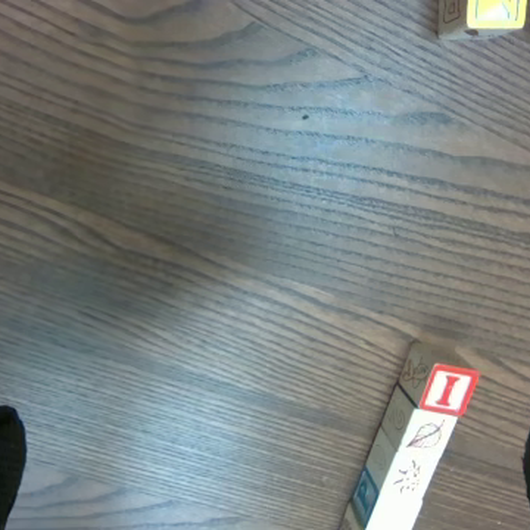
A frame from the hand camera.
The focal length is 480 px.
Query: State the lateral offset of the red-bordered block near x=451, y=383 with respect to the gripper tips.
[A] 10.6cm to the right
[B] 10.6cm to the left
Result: [A]
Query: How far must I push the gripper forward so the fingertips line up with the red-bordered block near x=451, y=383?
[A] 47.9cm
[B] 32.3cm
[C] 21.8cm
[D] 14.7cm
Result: [D]
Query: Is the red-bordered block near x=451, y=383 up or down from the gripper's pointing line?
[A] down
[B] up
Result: [A]
